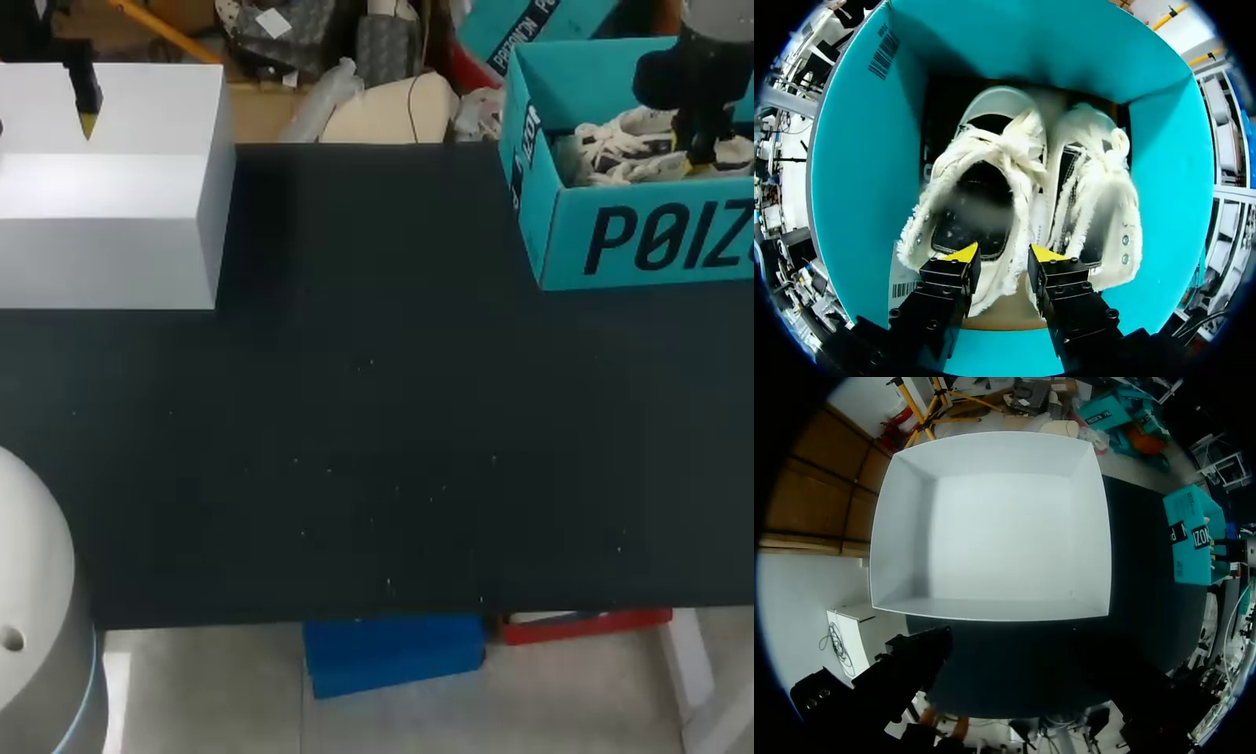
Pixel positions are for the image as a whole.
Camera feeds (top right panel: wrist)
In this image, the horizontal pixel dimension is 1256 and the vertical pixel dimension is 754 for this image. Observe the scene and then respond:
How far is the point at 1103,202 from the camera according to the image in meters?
0.137

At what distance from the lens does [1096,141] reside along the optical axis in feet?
0.431

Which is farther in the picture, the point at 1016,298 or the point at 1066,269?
the point at 1016,298

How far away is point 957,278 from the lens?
72mm

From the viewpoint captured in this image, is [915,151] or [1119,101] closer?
[915,151]

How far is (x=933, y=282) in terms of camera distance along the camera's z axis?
0.070 meters

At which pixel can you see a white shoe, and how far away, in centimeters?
(977, 196), 13.0 centimeters

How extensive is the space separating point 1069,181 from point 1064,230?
44mm

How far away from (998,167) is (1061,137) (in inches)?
3.02

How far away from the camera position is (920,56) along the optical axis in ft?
0.370

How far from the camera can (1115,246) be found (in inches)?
5.05

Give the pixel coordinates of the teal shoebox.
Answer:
(845,166)

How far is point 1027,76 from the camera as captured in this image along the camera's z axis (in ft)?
0.546

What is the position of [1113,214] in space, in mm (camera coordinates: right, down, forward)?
(106, 27, 137)

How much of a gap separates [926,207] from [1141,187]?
0.728 feet

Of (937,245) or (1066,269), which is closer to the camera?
(1066,269)

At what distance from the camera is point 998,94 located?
134 millimetres

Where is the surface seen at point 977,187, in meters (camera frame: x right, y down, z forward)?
(-0.022, 0.001, 0.132)

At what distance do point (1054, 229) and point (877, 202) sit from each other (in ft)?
0.477
